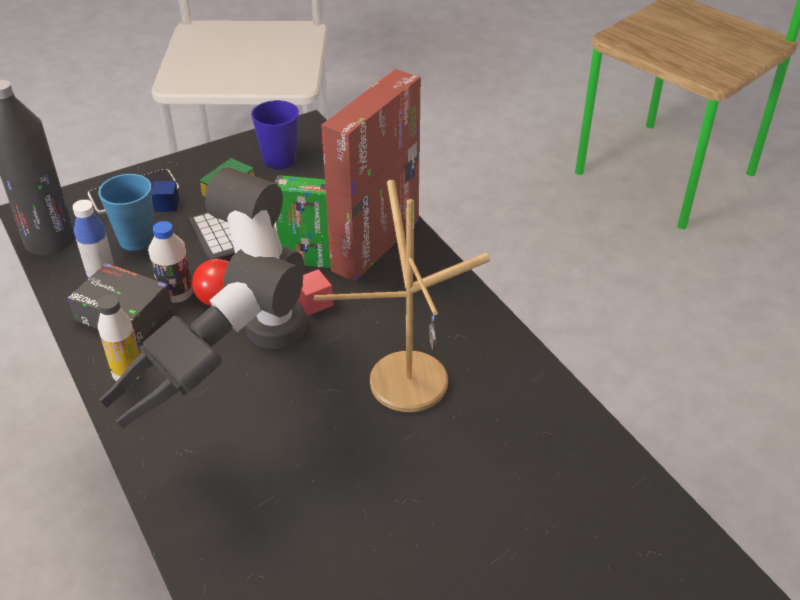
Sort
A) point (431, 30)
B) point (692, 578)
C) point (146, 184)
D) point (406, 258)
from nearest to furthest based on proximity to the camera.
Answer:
point (692, 578)
point (406, 258)
point (146, 184)
point (431, 30)

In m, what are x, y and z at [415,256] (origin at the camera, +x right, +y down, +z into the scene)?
(0.027, -0.076, 1.686)

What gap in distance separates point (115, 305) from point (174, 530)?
0.33 meters

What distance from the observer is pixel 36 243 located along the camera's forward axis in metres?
1.67

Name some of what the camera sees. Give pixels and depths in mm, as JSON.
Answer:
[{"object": "cube", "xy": [315, 287], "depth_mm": 1558}]

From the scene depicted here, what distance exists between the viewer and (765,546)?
2.05 metres

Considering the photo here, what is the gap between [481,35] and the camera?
12.144 feet

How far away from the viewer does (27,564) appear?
2.02 metres

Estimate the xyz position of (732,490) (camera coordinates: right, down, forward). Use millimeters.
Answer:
(741, 425, 2155)

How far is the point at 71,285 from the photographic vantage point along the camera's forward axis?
163.2 centimetres

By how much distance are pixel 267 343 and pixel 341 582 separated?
0.43 meters

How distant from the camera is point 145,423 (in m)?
1.41

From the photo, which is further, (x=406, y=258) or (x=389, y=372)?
(x=389, y=372)

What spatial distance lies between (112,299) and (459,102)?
7.100ft

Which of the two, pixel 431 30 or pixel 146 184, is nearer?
pixel 146 184

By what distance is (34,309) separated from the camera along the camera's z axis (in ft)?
8.49

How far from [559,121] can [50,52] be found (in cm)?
190.2

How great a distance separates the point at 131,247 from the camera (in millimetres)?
1692
